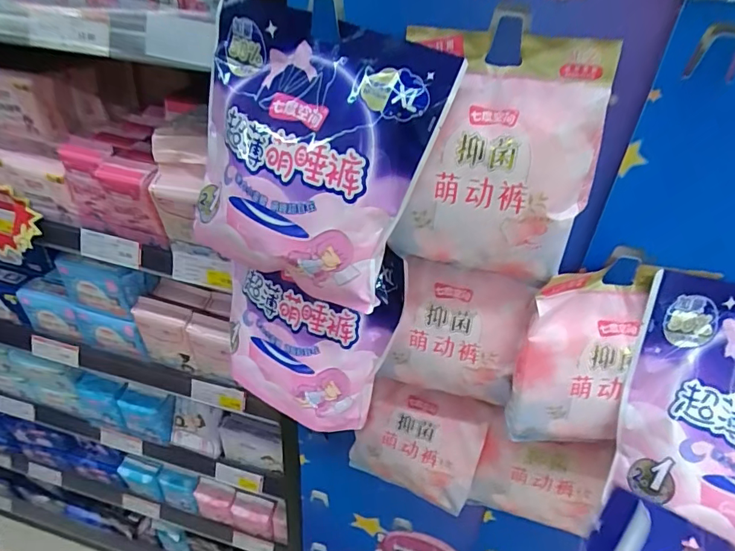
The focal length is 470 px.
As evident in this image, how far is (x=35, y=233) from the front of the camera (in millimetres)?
669

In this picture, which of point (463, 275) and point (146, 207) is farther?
point (146, 207)

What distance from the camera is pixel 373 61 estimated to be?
1.269 feet

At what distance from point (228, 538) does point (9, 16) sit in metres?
1.042

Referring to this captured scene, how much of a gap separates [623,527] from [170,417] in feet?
2.846

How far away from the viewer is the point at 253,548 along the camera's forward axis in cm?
105.8

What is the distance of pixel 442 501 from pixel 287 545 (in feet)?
1.907

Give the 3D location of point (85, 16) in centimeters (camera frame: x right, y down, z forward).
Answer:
(-28.0, -25.8, 47.2)

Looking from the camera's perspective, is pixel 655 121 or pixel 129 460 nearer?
pixel 655 121

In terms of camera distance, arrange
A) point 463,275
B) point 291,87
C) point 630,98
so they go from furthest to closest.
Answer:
point 463,275
point 291,87
point 630,98

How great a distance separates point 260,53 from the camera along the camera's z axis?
431 mm

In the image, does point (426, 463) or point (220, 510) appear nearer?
point (426, 463)

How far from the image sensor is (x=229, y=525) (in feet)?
3.425

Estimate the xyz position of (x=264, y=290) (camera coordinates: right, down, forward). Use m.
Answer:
(-0.117, 0.017, 0.538)

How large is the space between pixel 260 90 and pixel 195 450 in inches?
29.04

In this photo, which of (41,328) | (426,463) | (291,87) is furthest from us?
(41,328)

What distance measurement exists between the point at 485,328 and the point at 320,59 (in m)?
0.292

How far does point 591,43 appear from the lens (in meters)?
0.340

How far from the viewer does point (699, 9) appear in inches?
12.20

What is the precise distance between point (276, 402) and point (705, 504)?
0.419 meters

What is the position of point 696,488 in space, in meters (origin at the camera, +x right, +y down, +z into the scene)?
(0.286, 0.185, 0.411)

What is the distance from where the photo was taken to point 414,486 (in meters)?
0.607

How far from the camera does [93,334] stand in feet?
2.594
